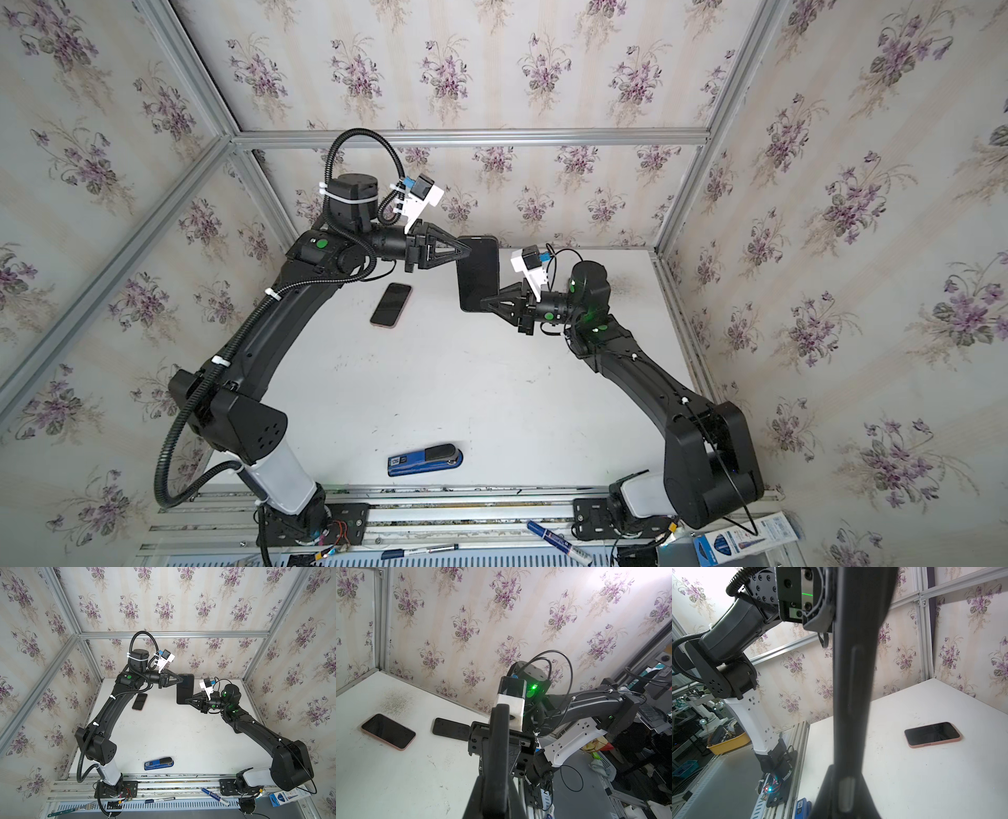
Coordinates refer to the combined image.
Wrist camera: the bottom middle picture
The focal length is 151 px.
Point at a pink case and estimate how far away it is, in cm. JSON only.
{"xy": [388, 731], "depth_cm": 49.8}
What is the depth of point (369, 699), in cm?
56.0
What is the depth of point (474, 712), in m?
0.754
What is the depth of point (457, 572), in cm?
55.0
